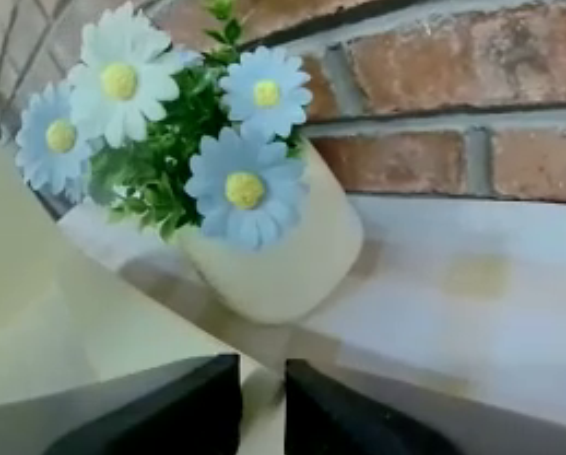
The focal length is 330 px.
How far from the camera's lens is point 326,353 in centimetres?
17.1

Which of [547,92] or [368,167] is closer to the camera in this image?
[547,92]

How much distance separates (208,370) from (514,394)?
12.3cm

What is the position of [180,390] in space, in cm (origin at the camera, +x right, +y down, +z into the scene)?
(-2.9, 4.7, 8.9)

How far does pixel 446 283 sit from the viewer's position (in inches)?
6.50

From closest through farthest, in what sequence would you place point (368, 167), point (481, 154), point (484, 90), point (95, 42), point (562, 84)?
point (95, 42) < point (562, 84) < point (484, 90) < point (481, 154) < point (368, 167)

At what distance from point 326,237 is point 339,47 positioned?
10.4cm

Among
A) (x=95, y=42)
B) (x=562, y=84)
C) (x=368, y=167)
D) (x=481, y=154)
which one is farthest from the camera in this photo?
(x=368, y=167)

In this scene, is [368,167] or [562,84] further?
[368,167]

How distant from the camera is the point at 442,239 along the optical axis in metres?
0.183

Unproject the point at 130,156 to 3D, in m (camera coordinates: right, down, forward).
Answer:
(-0.060, -0.027, 0.120)

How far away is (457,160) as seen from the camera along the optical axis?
175 millimetres

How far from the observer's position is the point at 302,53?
0.577 feet

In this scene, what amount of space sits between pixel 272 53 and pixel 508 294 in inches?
6.09

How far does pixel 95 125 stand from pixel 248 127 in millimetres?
56

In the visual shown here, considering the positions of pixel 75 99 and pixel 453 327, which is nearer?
pixel 75 99

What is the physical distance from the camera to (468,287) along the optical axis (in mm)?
157

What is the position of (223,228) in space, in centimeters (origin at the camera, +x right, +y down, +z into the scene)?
(-1.9, 0.0, 10.3)

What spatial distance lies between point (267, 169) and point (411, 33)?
10.8cm

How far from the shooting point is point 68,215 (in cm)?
54.9

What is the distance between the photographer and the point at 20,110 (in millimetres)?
576

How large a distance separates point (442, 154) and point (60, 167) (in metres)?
0.186

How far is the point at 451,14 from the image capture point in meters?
0.121
